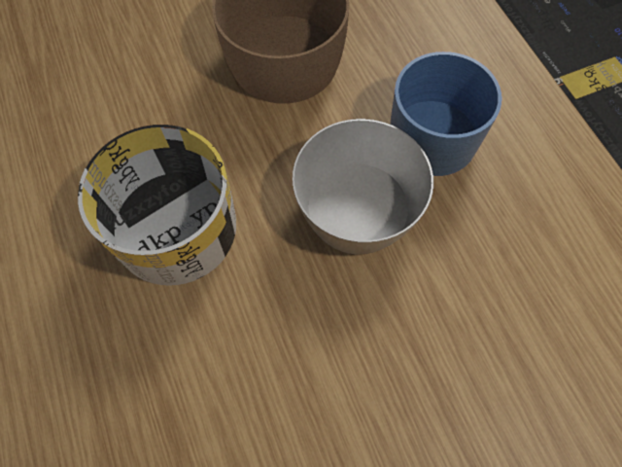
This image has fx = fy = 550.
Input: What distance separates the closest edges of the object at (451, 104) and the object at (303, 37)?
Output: 6.1 cm
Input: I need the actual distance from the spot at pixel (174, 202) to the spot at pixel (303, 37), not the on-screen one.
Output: 20.8 cm
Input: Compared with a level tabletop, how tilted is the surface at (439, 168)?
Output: 87 deg
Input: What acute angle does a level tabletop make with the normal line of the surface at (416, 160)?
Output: 9 deg
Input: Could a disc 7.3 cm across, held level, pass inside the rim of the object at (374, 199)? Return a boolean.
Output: true
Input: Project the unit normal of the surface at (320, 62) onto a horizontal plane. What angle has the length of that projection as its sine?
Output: 88 deg
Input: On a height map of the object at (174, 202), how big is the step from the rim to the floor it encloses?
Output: 6.3 cm
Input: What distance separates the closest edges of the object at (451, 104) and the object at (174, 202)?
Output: 14.3 cm
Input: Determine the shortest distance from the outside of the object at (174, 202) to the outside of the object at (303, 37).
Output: 8.6 cm
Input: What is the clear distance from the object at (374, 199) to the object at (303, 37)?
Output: 6.1 cm
